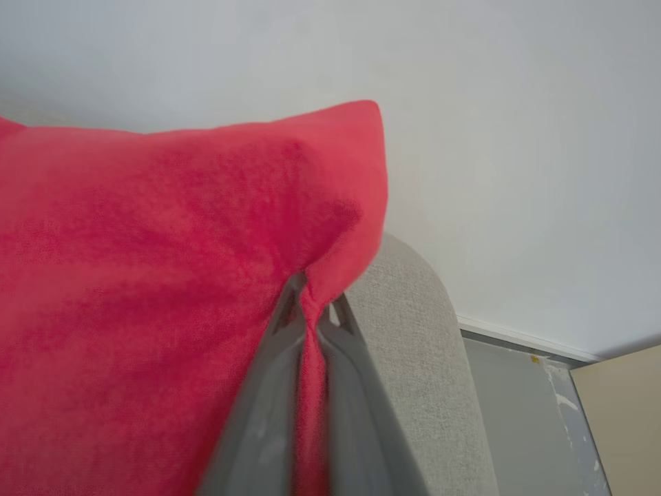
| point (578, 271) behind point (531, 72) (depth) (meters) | 0.195 |
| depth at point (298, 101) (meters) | 0.311 |
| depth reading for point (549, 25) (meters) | 0.264 |
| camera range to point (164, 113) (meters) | 0.317 |
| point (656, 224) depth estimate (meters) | 0.414 |
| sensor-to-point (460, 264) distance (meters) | 0.480 |
